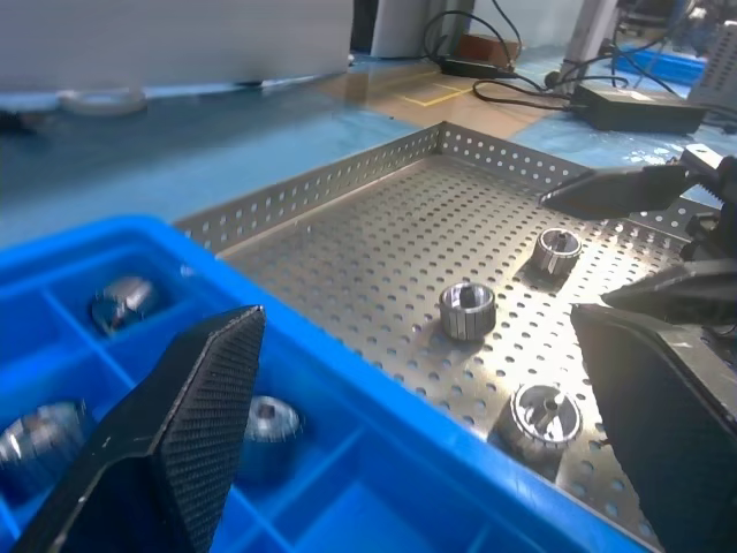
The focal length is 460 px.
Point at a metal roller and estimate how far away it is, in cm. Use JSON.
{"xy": [466, 302], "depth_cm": 29.4}
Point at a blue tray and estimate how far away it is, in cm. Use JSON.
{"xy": [454, 480], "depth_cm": 15.9}
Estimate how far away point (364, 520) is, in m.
0.179
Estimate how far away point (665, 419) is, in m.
0.072
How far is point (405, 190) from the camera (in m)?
0.468
